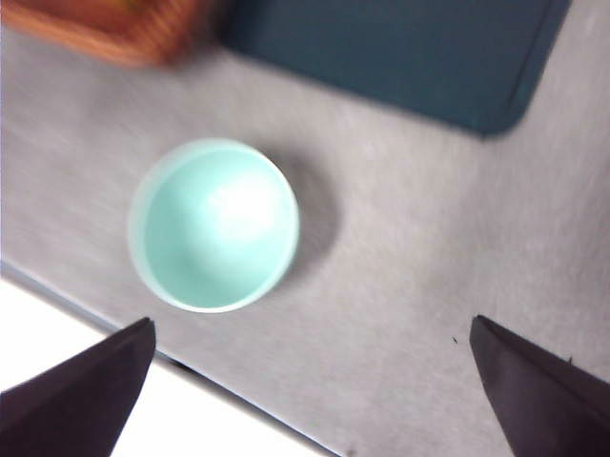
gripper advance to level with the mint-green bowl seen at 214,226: 0.219 meters
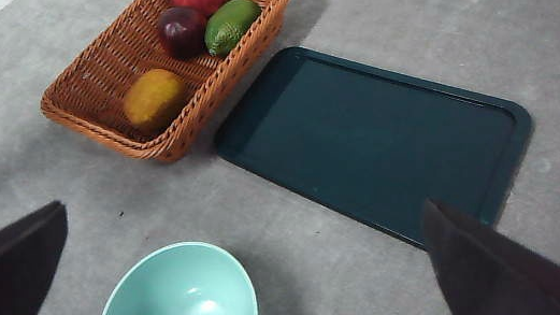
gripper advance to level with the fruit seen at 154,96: 0.363 meters
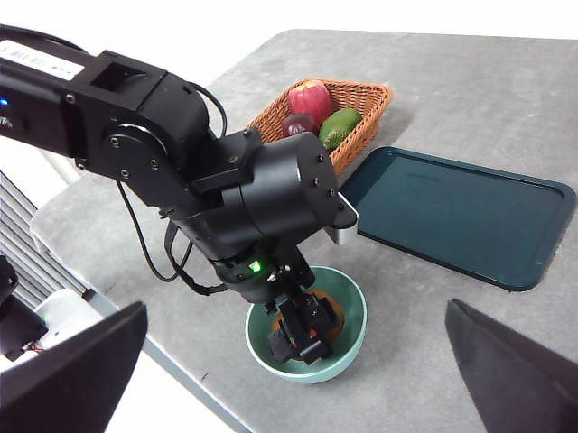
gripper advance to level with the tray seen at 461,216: 0.349 meters
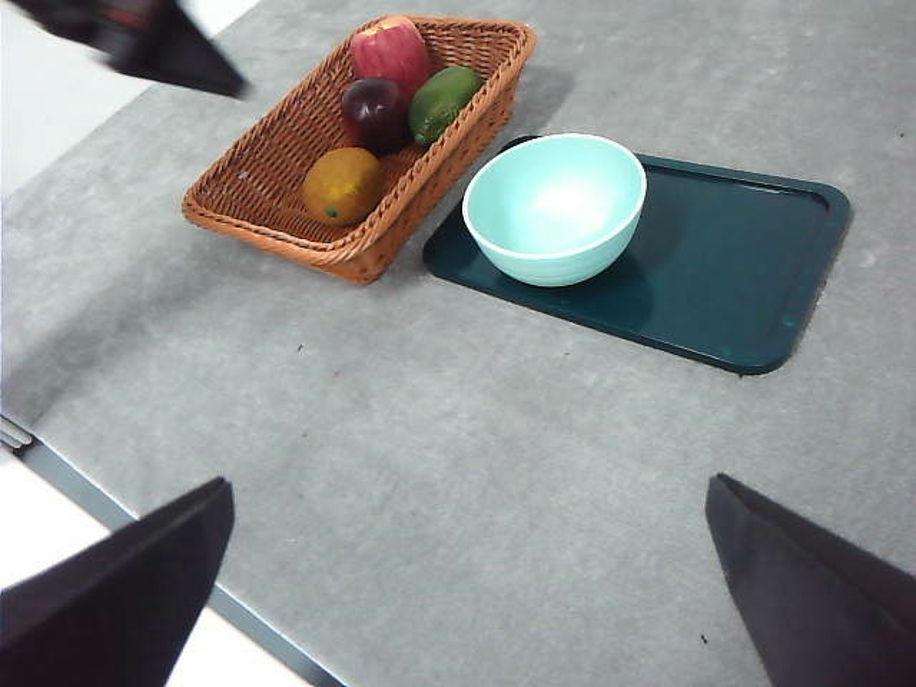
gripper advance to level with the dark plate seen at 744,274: 0.297 meters
